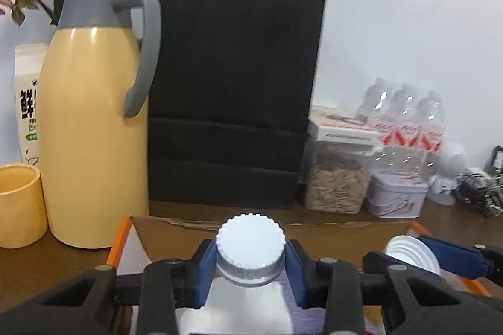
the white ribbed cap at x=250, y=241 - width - 2.9 centimeters
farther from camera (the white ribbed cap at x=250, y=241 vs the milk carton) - the milk carton
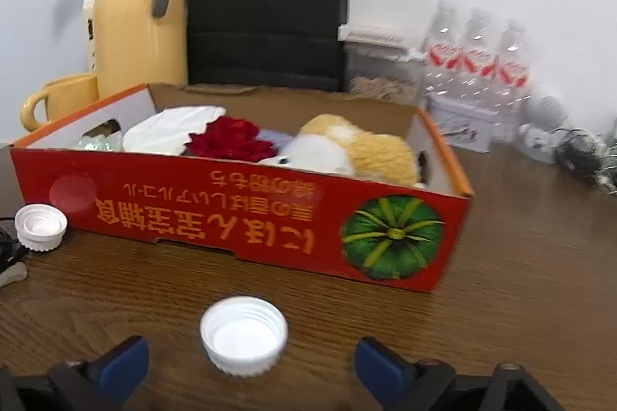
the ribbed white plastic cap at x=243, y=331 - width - 4.1 centimeters
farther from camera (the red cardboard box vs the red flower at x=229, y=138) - the red flower
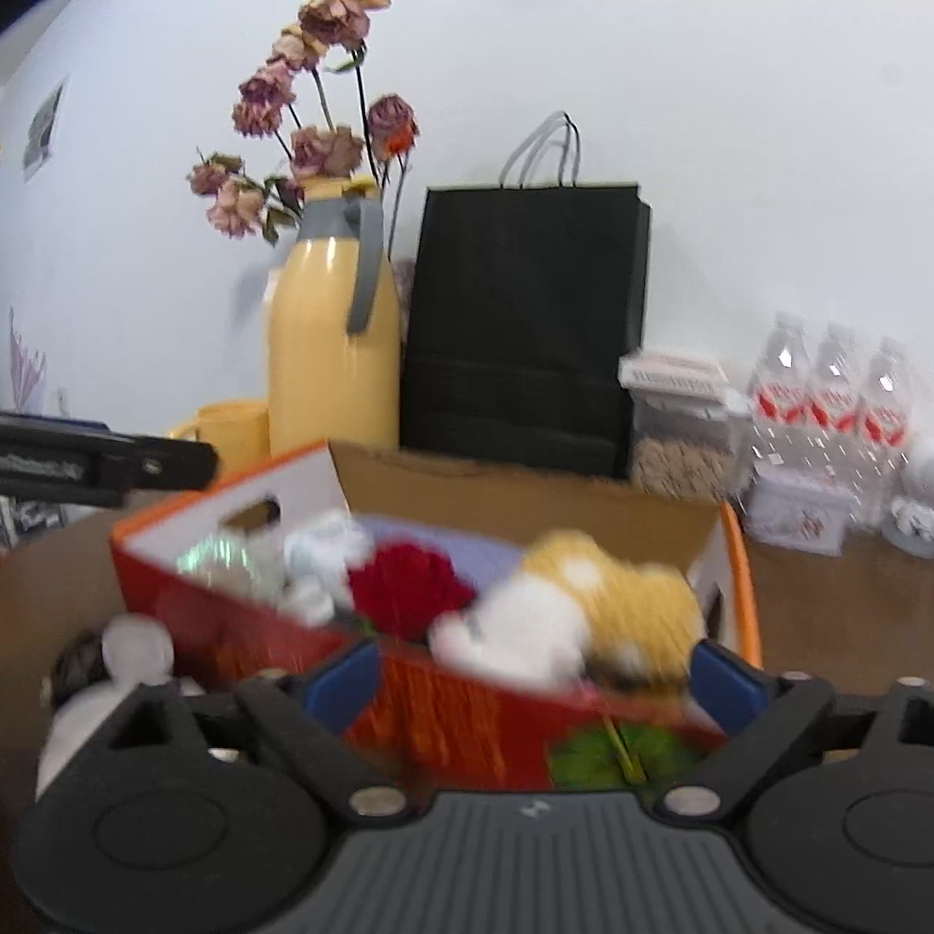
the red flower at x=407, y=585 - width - 4.7 centimeters
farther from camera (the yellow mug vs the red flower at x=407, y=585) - the yellow mug
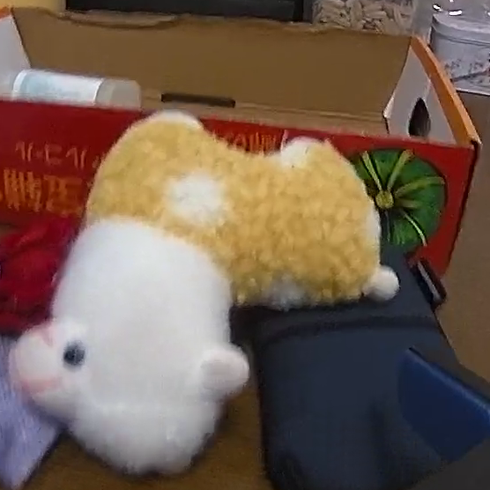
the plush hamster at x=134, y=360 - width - 5.7 centimeters
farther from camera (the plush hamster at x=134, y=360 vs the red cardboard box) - the red cardboard box
